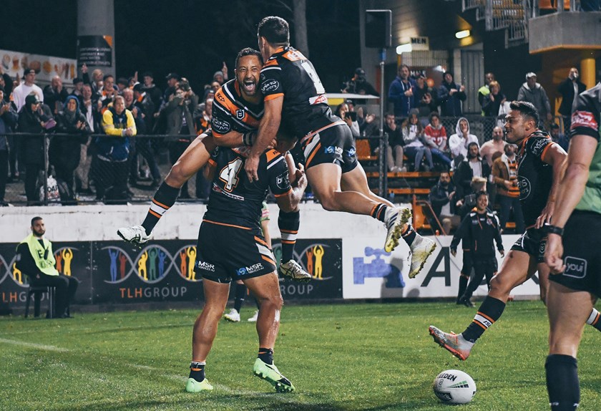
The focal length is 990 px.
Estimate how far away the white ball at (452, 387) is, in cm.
800.8
